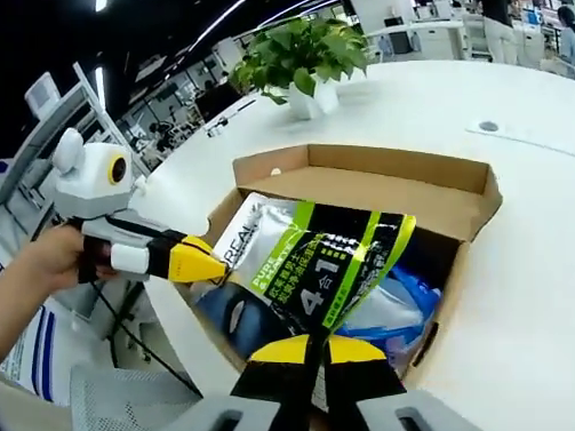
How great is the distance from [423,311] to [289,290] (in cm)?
10.1

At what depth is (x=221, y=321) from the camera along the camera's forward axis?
0.173 metres

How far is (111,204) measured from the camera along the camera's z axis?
18.1 cm

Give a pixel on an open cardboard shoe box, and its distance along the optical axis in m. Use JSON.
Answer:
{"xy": [373, 166], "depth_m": 0.329}

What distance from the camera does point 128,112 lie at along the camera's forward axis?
4950 millimetres

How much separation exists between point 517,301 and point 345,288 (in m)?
0.189

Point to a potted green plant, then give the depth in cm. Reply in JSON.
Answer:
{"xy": [304, 57], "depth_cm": 49.8}

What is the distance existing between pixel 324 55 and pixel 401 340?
0.601 metres

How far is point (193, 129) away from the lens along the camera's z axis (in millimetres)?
5014

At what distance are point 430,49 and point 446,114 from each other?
2.750 meters

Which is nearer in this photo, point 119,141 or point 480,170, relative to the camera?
point 480,170

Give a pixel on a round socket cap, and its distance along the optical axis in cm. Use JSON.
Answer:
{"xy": [487, 127], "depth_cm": 30.8}

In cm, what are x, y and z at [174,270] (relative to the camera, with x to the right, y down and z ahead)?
(-9.1, 4.2, 17.3)

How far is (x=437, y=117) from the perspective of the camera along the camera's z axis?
39.5cm

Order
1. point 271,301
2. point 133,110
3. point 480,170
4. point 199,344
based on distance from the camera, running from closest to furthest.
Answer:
point 271,301, point 480,170, point 199,344, point 133,110

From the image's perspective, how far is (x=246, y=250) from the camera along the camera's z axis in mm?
192

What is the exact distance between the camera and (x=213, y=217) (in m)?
0.318

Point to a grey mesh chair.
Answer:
[121, 417]

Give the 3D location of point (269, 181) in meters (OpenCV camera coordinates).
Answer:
(-0.027, -0.050, 0.350)

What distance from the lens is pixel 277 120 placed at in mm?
792
